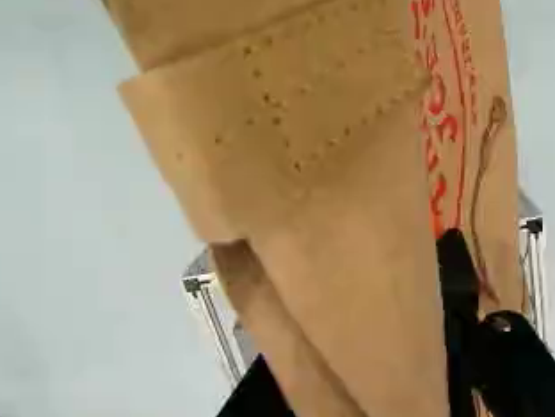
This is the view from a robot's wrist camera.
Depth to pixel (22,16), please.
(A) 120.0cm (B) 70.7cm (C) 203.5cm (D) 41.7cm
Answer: A
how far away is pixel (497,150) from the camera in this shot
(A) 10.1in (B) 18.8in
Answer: A
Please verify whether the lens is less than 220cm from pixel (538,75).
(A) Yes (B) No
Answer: A
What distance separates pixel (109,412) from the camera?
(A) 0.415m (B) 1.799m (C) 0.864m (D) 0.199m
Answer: B
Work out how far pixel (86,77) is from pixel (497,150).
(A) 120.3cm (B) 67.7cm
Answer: A
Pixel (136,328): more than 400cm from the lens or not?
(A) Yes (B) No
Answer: B
